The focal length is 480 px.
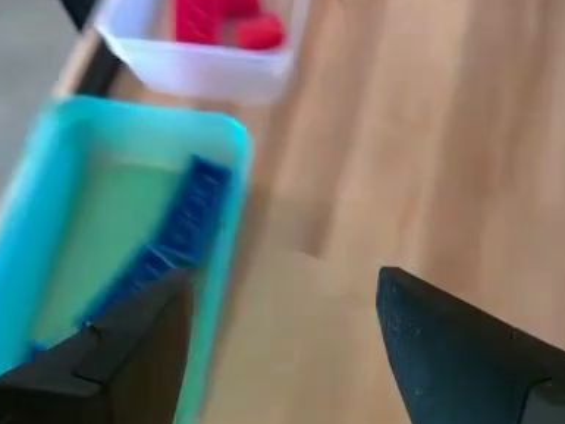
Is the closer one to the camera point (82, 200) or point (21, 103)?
point (82, 200)

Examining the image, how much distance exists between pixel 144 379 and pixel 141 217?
0.841 ft

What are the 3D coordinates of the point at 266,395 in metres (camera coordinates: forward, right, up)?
(0.275, -0.010, -0.106)

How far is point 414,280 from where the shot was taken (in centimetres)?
10.0

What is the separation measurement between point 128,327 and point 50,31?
66.29 inches

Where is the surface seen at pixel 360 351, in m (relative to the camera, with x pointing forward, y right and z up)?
(0.282, 0.045, -0.082)

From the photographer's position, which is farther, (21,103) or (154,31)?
(21,103)

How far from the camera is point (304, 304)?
293 mm

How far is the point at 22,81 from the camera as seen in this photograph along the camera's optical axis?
1.403 m

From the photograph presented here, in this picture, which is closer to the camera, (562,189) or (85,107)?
(85,107)

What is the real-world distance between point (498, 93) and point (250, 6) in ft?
0.616

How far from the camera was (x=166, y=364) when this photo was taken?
81mm

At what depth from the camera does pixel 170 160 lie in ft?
1.055

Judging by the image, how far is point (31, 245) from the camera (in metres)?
0.270

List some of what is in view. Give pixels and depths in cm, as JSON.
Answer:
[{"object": "teal bin", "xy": [115, 219], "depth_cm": 31.3}]

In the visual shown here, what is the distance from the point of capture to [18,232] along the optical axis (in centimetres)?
25.7

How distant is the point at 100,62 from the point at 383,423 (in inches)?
12.26

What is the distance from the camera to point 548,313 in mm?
287
